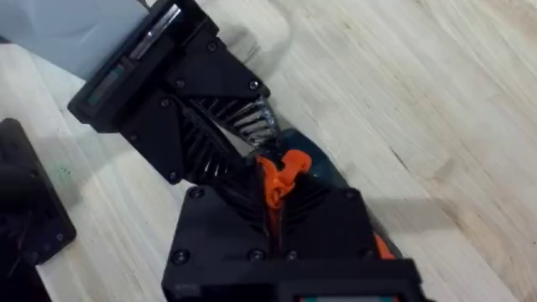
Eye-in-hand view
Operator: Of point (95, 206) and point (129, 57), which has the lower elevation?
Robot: Point (95, 206) is lower.
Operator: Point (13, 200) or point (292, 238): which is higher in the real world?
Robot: It's point (292, 238).
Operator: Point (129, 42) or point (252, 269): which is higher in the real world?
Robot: Point (252, 269) is higher.
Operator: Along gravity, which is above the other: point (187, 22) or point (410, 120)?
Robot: Point (187, 22) is higher.
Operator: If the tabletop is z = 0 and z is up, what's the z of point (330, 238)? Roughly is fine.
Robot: It's 254 millimeters up.
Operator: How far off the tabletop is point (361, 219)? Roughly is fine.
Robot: It's 246 millimeters up.
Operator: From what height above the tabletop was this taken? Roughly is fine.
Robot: The camera is at 369 millimeters.
